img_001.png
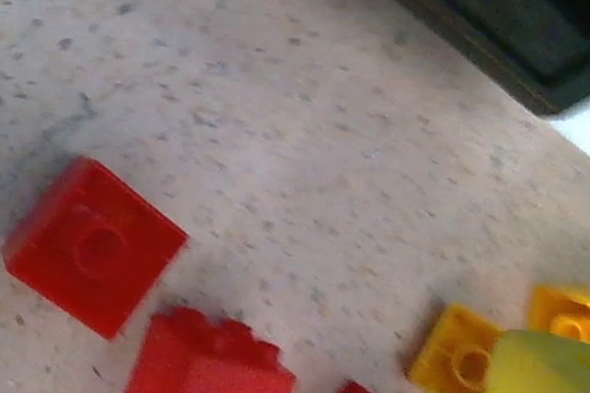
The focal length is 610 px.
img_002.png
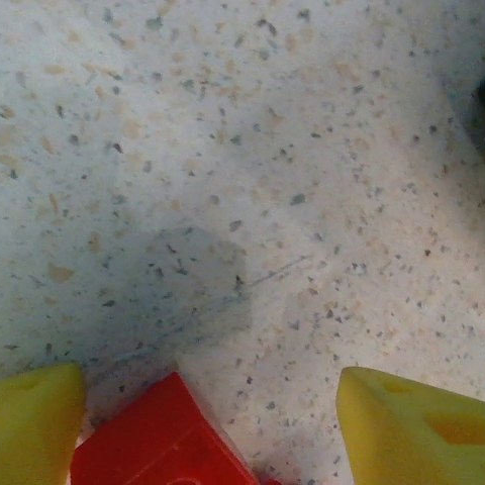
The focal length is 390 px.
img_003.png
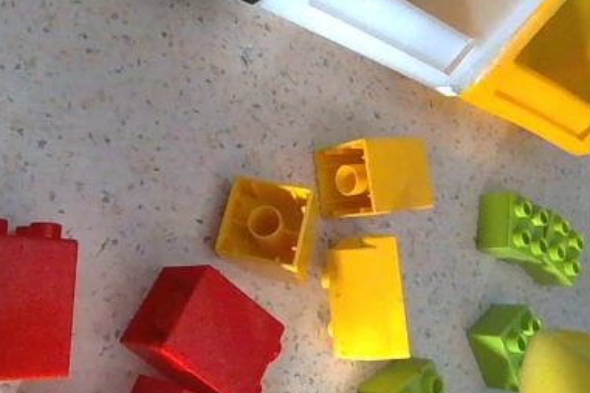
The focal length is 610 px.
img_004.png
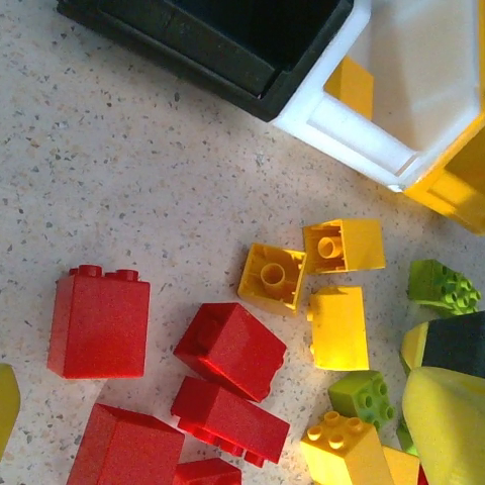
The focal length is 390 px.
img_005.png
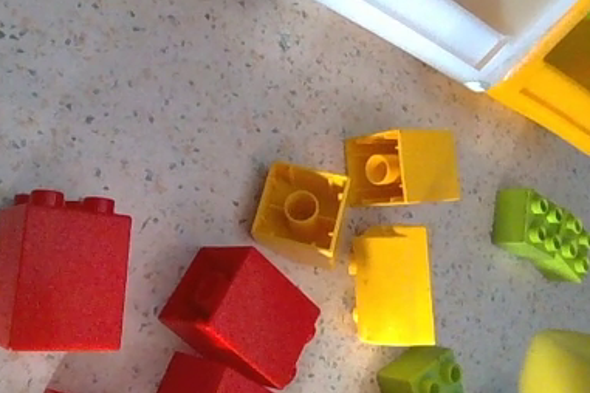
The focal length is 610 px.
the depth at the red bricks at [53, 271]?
~162 millimetres
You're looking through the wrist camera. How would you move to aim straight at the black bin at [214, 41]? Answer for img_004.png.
right by 1 millimetre, then up by 73 millimetres
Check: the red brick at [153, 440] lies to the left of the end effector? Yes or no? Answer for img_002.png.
yes
